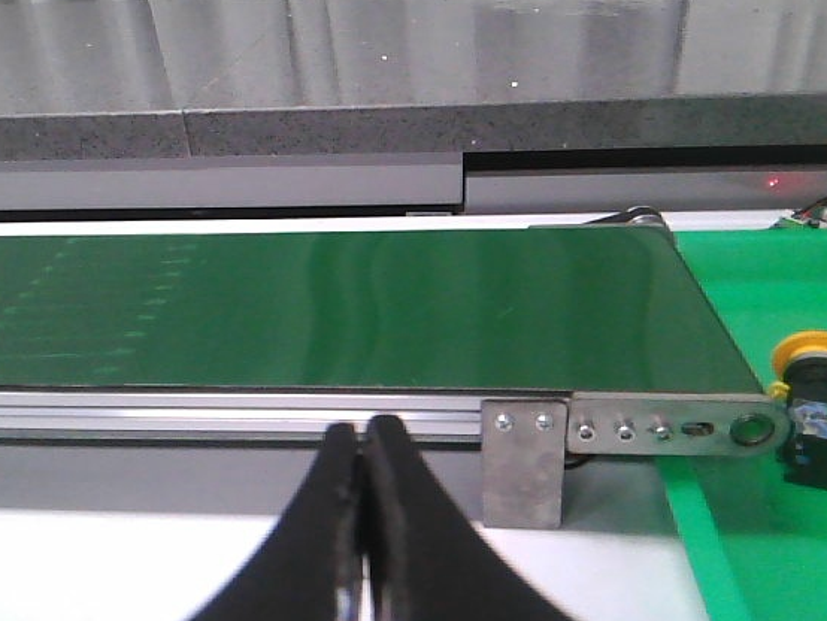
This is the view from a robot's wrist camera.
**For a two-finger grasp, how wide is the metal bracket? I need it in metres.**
0.033

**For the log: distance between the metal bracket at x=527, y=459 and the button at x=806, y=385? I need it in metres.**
0.143

